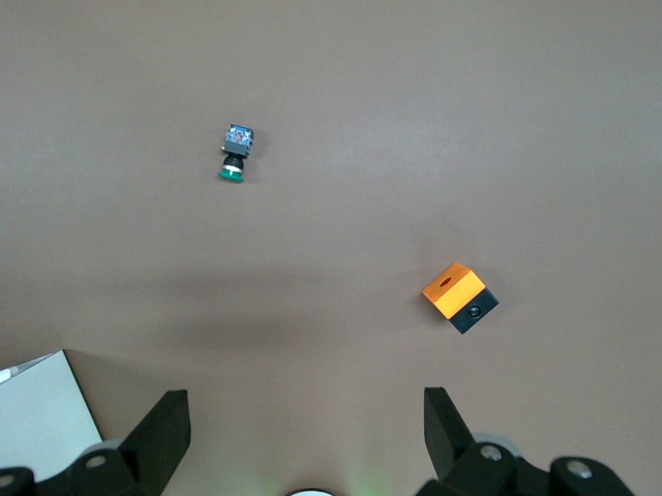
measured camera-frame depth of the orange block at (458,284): 56.7 centimetres.
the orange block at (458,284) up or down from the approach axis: Down.
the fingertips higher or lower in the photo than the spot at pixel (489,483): Higher.
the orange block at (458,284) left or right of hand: Right.
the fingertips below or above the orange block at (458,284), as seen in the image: Below.
